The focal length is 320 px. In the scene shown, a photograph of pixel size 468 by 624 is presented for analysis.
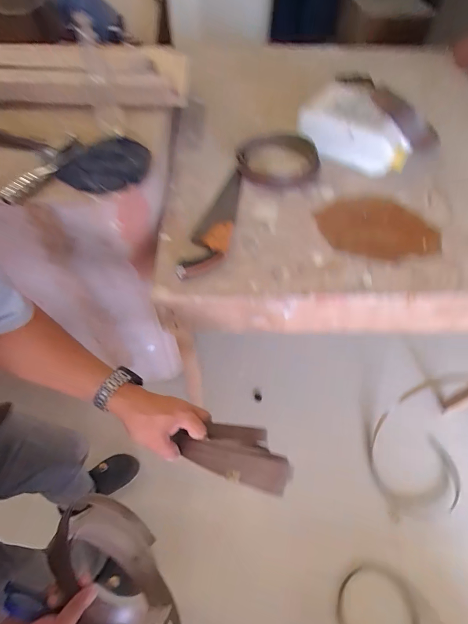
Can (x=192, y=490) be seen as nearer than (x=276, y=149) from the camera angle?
No

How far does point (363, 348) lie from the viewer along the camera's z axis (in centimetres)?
103.6

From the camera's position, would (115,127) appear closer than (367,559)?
Yes

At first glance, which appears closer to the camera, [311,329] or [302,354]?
[311,329]

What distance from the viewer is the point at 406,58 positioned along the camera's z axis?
3.563 feet

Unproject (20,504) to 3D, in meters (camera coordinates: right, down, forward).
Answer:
(-0.668, 0.602, 1.011)

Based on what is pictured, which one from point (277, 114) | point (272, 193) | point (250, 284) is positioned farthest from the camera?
point (277, 114)

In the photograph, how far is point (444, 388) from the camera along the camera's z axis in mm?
1099

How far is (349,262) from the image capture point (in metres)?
0.641

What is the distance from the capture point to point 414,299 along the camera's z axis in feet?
1.964

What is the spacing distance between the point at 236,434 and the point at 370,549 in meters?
0.901

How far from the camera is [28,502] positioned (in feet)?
3.349

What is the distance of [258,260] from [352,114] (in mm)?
516

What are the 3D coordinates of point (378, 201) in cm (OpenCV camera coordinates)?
(30.6, -23.4, 68.5)

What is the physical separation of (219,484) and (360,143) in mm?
1118

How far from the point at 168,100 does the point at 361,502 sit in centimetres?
135.4

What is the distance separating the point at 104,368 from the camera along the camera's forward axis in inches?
17.11

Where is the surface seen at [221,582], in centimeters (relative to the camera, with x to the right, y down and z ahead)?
(-3.6, 78.5, 93.9)

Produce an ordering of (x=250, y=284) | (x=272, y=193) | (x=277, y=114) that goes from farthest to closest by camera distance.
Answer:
(x=277, y=114)
(x=272, y=193)
(x=250, y=284)

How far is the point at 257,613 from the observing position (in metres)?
0.882

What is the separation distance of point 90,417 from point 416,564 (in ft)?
3.707

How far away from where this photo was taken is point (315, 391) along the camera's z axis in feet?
3.720

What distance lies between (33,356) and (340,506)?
42.35 inches
